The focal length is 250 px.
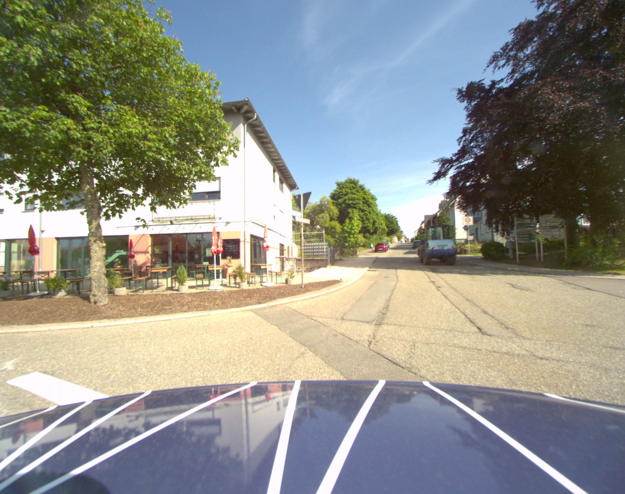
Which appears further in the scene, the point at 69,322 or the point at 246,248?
the point at 246,248

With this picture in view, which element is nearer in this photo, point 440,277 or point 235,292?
point 235,292

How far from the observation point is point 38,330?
5.09 meters

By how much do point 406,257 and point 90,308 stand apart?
2223 centimetres

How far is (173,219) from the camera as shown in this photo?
1297 cm

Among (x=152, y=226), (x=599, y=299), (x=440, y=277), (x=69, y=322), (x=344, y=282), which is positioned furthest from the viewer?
(x=152, y=226)

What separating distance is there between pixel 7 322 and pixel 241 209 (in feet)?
29.4

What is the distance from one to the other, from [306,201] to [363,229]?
28162mm

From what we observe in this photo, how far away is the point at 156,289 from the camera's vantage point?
28.3 feet

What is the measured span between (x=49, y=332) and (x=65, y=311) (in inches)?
48.8

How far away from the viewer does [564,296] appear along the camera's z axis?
733 centimetres

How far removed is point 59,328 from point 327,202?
29.5m

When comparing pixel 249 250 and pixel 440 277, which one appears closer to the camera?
pixel 440 277

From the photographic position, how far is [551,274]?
11.6 metres

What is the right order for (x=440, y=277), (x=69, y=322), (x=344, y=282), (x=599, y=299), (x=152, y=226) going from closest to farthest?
(x=69, y=322)
(x=599, y=299)
(x=344, y=282)
(x=440, y=277)
(x=152, y=226)

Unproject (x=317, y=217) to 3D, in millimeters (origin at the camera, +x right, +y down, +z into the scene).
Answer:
(430, -3906, 33187)

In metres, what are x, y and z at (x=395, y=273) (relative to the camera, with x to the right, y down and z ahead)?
(4.16, 1.35, 12.99)

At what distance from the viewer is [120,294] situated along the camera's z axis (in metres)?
7.38

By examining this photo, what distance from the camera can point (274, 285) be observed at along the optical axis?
10.0 m

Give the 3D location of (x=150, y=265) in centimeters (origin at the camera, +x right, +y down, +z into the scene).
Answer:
(-898, 101, 1313)

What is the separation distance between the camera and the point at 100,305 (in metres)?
6.08

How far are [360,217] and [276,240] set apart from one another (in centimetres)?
1910

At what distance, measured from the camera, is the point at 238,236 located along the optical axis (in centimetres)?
1249
